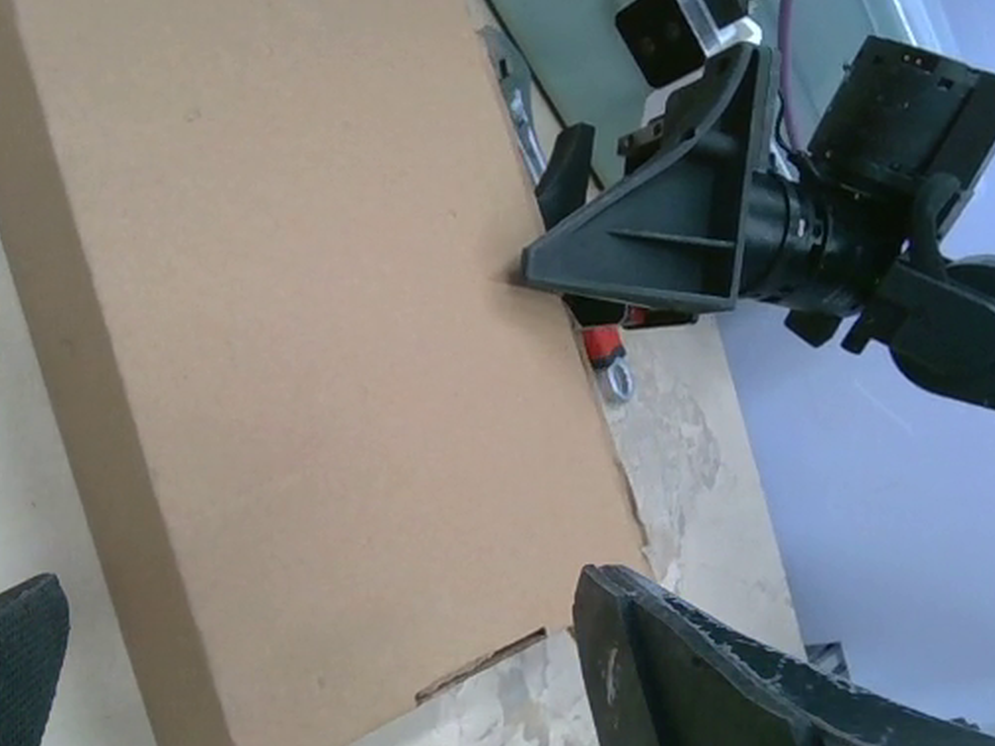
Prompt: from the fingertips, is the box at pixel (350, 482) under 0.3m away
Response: Yes

